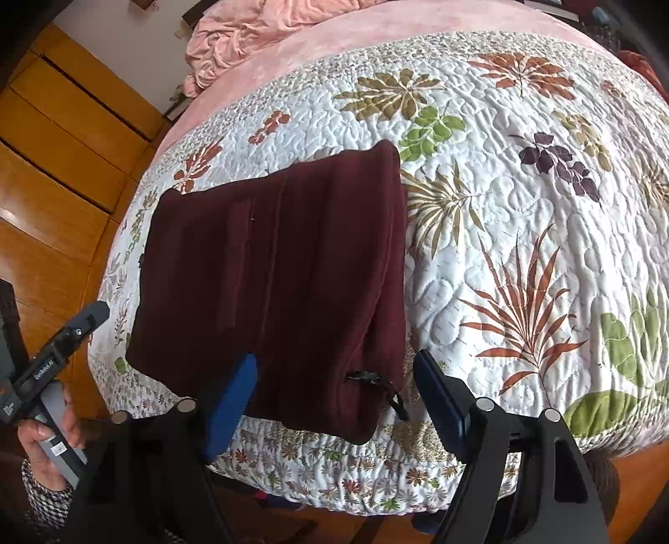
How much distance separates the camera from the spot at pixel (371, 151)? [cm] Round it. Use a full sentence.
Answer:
The camera sees the spot at pixel (371, 151) at a depth of 16 cm.
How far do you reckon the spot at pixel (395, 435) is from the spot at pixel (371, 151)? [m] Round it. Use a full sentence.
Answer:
Measured point to point, the spot at pixel (395, 435) and the spot at pixel (371, 151) are 0.19 m apart.
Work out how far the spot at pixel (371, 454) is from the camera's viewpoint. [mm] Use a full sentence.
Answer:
In this image, the depth of the spot at pixel (371, 454) is roughly 140 mm.
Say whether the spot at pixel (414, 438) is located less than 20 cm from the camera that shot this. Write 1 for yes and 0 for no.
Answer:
1
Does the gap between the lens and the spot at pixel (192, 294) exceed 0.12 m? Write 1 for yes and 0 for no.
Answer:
1
